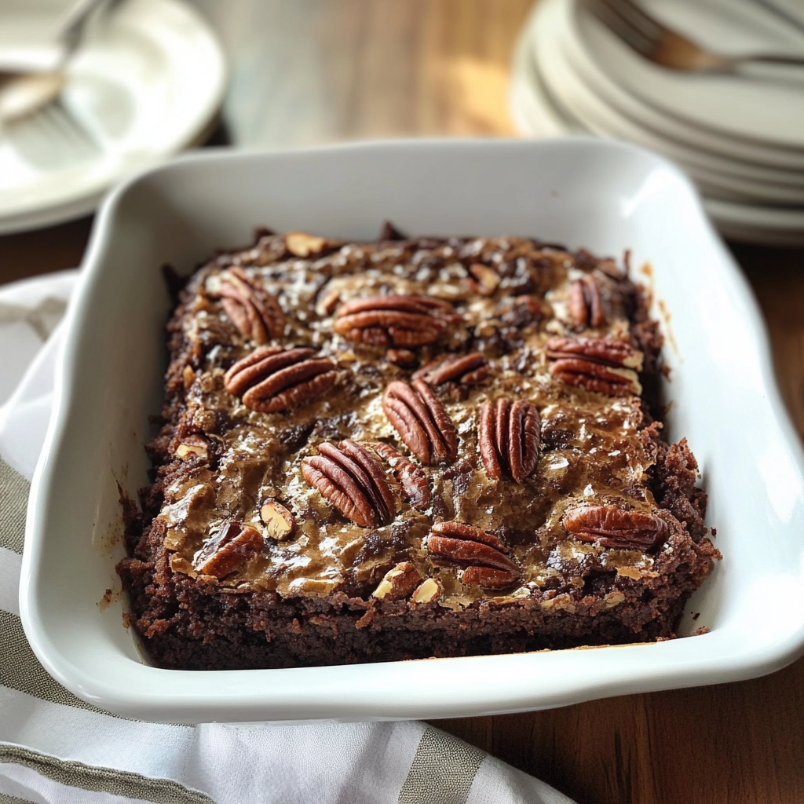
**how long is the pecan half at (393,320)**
The span of the pecan half at (393,320) along its longest direction is 41 millimeters.

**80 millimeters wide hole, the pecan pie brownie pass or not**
No.

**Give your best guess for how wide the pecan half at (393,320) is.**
From the image, the width of the pecan half at (393,320) is estimated at 17 millimeters.

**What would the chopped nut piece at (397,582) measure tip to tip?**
A ruler laid along the chopped nut piece at (397,582) would read about 14 millimeters.

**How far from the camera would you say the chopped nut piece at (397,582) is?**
In this image, the depth of the chopped nut piece at (397,582) is roughly 383 millimeters.

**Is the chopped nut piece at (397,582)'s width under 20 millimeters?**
Yes.

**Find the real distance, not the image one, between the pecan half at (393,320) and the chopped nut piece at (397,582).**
The distance separating the pecan half at (393,320) and the chopped nut piece at (397,582) is roughly 104 millimeters.

